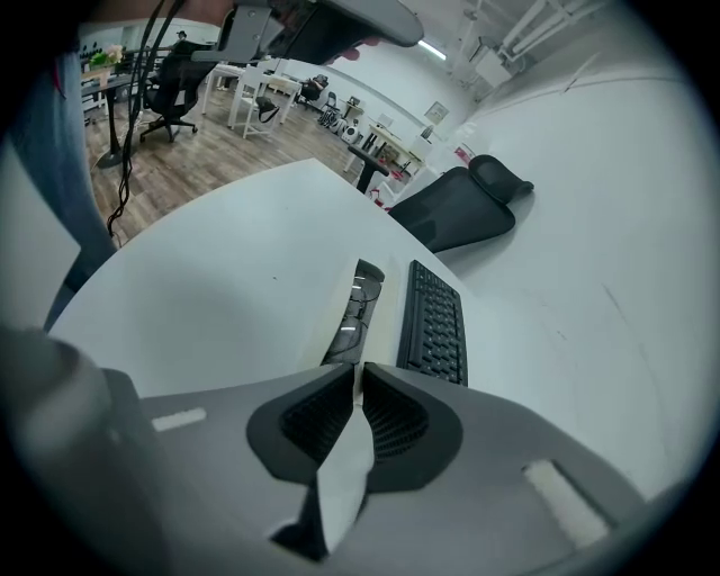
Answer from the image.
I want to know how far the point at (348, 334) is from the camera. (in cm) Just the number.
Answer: 17
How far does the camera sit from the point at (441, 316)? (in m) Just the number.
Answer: 0.25
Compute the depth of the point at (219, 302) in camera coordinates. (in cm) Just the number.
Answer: 12
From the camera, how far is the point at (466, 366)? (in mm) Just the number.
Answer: 226
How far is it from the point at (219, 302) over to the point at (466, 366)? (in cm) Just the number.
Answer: 33
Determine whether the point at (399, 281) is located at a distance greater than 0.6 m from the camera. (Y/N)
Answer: N
